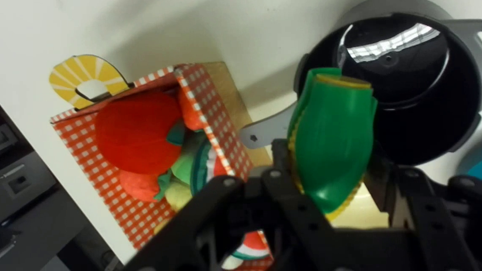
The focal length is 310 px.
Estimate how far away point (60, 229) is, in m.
1.661
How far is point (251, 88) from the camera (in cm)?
33.3
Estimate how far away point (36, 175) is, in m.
1.614
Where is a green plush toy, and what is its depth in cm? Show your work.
Position in the image: (335, 135)
Edges: (288, 130), (370, 155)
Apparent span = √((370 − 288)² + (155 − 130)²) = 86 px
Physical span ≈ 3.8 cm
Distance = focal length × physical span ÷ apparent span = 310 × 3.8 ÷ 86 = 13.7 cm
